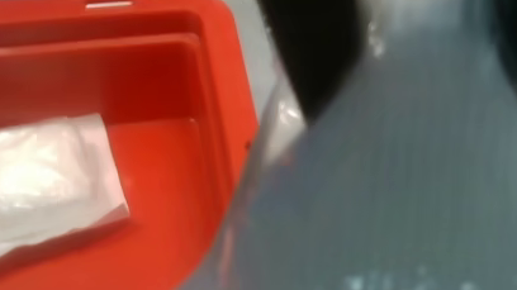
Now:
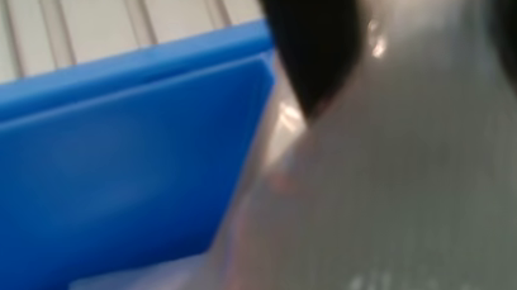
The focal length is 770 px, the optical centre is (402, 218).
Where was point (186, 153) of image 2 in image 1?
out of view
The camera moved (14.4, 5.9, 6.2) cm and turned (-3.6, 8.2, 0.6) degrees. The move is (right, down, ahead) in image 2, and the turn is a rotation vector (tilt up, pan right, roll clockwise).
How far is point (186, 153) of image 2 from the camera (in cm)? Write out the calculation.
Same point in image 1: out of view, so can't triangulate
Estimated depth ≈ 27.7 cm
